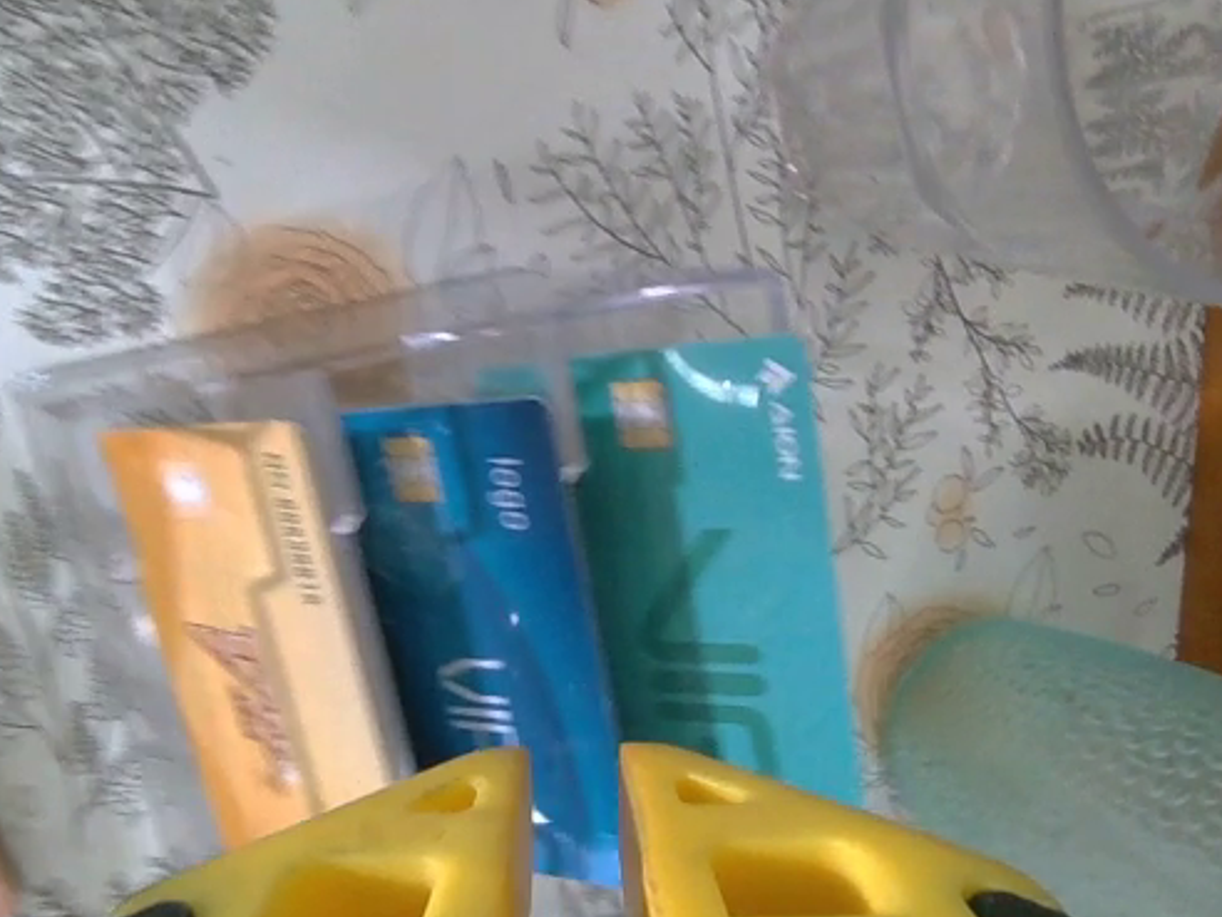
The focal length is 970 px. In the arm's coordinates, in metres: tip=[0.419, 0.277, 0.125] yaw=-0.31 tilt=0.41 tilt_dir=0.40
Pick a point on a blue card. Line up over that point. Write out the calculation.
Blue card: at (473, 600)
Where the gripper would land: (442, 577)
Offset right in the picture ≈ 0.004 m
Offset up in the picture ≈ -0.004 m
Picture right, in the arm's axes = (cos(yaw), sin(yaw)) = (cos(-0.31), sin(-0.31)) = (0.952, -0.305)
Picture up, in the arm's axes = (-sin(yaw), cos(yaw)) = (0.305, 0.952)
Move = offset right × picture right + offset up × picture up = 0.004 × (0.952, -0.305) + (-0.004) × (0.305, 0.952) = (0.003, -0.005) m
New position = tip + move = (0.419, 0.277) + (0.003, -0.005) = (0.422, 0.272) m
Length of the move = √(0.003² + (-0.005)²) = 0.006 m
Lined up already (within 0.02 m)? 0.006 < 0.02, so yes
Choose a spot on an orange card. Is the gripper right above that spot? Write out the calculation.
Orange card: at (249, 622)
Where the gripper would land: (442, 577)
Offset right in the picture ≈ -0.030 m
Offset up in the picture ≈ -0.008 m
Picture right, in the arm's axes = (cos(yaw), sin(yaw)) = (cos(-0.31), sin(-0.31)) = (0.952, -0.305)
Picture up, in the arm's axes = (-sin(yaw), cos(yaw)) = (0.305, 0.952)
Move = offset right × picture right + offset up × picture up = -0.030 × (0.952, -0.305) + (-0.008) × (0.305, 0.952) = (-0.031, 0.002) m
New position = tip + move = (0.419, 0.277) + (-0.031, 0.002) = (0.388, 0.279) m
Length of the move = √((-0.031)² + 0.002²) = 0.031 m
Lined up (within 0.02 m)? 0.031 ≥ 0.02, so no
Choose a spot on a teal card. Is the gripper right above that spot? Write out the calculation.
Teal card: at (721, 575)
Where the gripper would land: (442, 577)
Offset right in the picture ≈ 0.042 m
Offset up in the picture ≈ 0.000 m
Picture right, in the arm's axes = (cos(yaw), sin(yaw)) = (cos(-0.31), sin(-0.31)) = (0.952, -0.305)
Picture up, in the arm's axes = (-sin(yaw), cos(yaw)) = (0.305, 0.952)
Move = offset right × picture right + offset up × picture up = 0.042 × (0.952, -0.305) + 0.000 × (0.305, 0.952) = (0.040, -0.013) m
New position = tip + move = (0.419, 0.277) + (0.040, -0.013) = (0.459, 0.264) m
Length of the move = √(0.040² + (-0.013)²) = 0.042 m
Lined up (within 0.02 m)? 0.042 ≥ 0.02, so no
